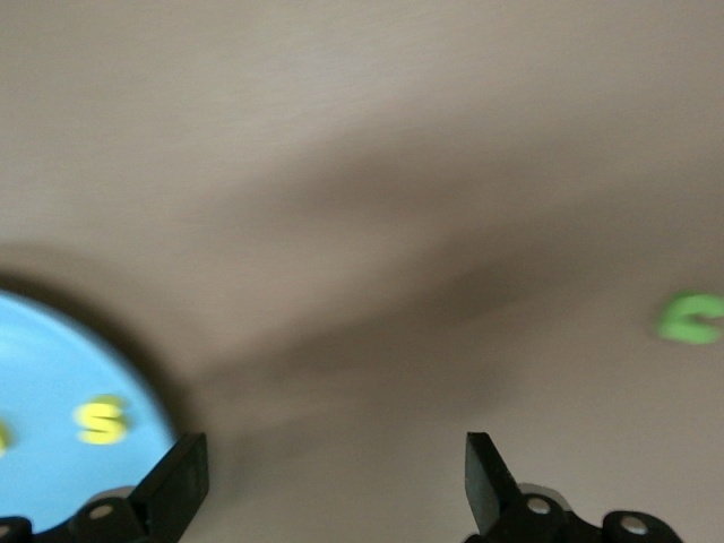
Q: how far ahead along the gripper direction is the yellow letter at (102,417)
I need it in centimetres.
A: 5.2 centimeters.
Q: Left or right: where is the yellow letter at (102,417) relative to the jaws?
A: Left.
